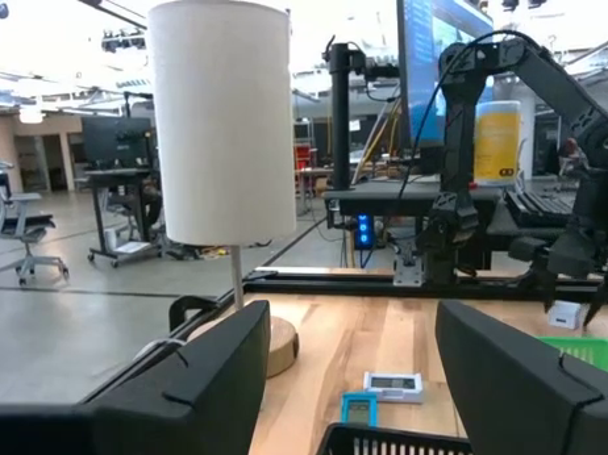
Operator: Estimate the sideways and vertical offset of the green basket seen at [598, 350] from the gripper's line of sight. I need it in millimetres.
Robot: 282 right / 202 down
Operator: Robot self-check: advance 400 mm in gripper direction; still short of the green basket?
Robot: No
